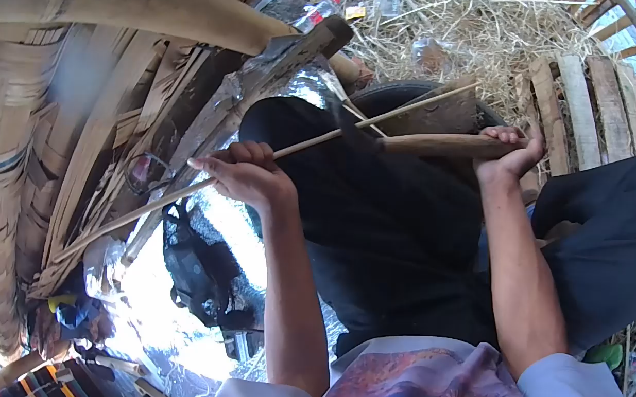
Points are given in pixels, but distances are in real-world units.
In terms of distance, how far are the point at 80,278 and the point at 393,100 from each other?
110.9cm

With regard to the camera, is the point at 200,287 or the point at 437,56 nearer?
the point at 200,287

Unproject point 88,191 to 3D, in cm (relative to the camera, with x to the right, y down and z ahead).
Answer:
(-52.5, -2.9, 58.1)

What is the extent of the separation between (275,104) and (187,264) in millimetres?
425

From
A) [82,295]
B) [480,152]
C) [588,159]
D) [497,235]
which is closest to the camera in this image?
[497,235]

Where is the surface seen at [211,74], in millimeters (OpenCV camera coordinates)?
(-240, -276, 636)

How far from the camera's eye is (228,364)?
0.754 metres

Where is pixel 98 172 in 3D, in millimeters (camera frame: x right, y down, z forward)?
(-473, -67, 559)

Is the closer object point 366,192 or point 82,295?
point 366,192

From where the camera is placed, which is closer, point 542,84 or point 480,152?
point 480,152

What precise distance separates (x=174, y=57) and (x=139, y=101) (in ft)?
0.366

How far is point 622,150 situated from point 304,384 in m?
0.886

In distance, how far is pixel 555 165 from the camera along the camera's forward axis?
0.634 meters

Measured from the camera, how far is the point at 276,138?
0.410 m

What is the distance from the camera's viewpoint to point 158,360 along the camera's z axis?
0.830 meters

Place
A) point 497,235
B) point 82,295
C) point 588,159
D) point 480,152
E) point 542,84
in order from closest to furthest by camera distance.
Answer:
point 497,235, point 480,152, point 588,159, point 542,84, point 82,295

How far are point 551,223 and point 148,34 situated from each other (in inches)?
28.80

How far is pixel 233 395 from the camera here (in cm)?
28.1

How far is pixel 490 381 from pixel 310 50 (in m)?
0.556

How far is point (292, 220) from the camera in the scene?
1.234 feet

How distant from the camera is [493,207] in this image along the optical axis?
0.367 meters

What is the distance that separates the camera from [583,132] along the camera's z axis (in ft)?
1.820

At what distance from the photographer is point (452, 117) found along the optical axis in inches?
22.84
